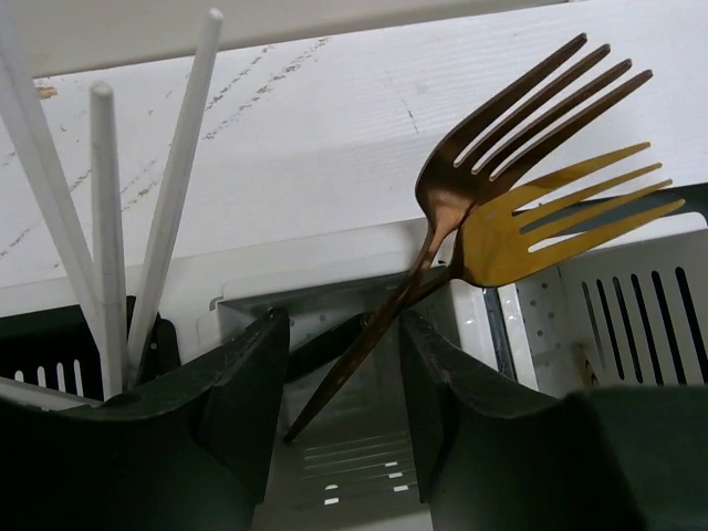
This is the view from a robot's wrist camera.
> The gold fork at (499,243) — depth? Reply in plain English.
The depth is 4.9 inches.
> What's the camera's distance to the point at (146,384)? Reply in plain English.
I'd say 3.3 inches.
> How far do you reckon the copper fork at (454,183) is from the gold fork at (499,243)? Reply in plain English.
0.9 inches
> how far away is the copper fork at (454,183) from the camera in this shot
Reply in plain English.
Close to 5.0 inches.
> Which one is closer up, the point at (104,355) or the point at (475,435)? Reply in plain English.
The point at (475,435) is nearer the lens.
